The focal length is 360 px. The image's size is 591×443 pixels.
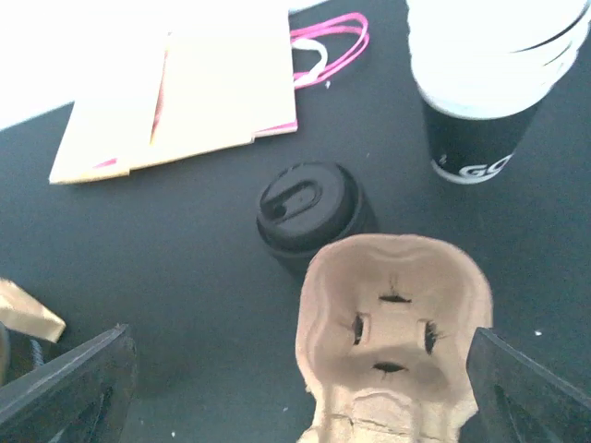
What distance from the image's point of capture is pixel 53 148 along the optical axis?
0.514 metres

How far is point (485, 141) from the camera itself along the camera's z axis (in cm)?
24.3

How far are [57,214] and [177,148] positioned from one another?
0.185 meters

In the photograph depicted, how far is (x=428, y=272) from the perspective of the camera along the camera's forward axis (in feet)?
0.725

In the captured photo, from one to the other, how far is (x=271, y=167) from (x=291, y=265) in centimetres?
13.5

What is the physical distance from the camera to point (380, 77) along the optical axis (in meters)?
0.383

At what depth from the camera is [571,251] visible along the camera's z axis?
0.255 meters

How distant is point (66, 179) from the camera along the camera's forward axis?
44.3 cm

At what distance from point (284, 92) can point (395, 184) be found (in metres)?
0.163

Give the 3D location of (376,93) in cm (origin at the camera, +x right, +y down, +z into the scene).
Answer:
(8.8, -13.4, 37.4)

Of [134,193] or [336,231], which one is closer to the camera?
[336,231]

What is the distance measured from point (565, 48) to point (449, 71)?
55 mm

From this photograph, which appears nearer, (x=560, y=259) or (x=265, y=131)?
(x=560, y=259)

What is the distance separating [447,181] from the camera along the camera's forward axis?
0.307 m

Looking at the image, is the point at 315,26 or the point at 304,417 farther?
the point at 315,26

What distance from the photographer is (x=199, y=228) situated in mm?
366

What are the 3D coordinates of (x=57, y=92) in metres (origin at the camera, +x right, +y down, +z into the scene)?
(-0.372, -0.206, 0.568)

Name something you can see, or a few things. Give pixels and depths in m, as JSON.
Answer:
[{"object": "pulp carrier", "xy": [397, 277], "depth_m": 0.230}, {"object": "table", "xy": [166, 277], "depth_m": 0.352}, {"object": "plastic lid", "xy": [302, 205], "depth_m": 0.266}]
